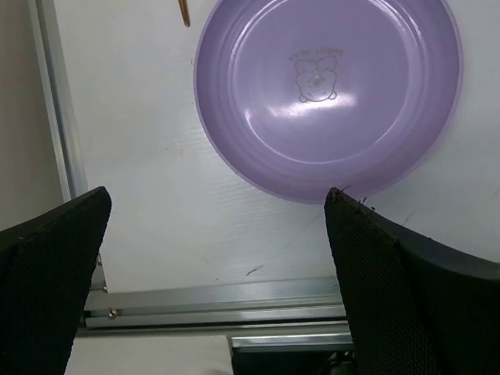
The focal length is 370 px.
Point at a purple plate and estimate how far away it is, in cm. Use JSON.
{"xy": [329, 67], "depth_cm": 30.1}
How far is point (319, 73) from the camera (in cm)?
30.3
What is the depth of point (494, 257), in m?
0.276
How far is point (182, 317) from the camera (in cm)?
35.2
